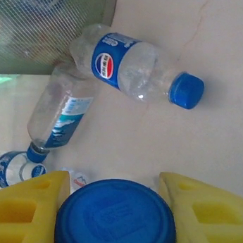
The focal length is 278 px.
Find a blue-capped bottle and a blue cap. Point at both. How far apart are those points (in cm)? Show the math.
Blue-capped bottle: pixel (134, 68), depth ≈ 26.0 cm
Blue cap: pixel (114, 220), depth ≈ 6.9 cm
Gap in the image plane ≈ 5.4 cm
Depth gap = 26.0 − 6.9 = 19.1 cm
Total distance = √(gap in the image plane² + depth gap²) = √(5.4² + 19.1²) = 19.8 cm
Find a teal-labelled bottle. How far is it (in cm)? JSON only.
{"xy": [60, 115], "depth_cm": 35.0}
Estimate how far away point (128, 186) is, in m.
0.078
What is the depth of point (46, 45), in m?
0.325
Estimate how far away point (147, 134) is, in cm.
31.0
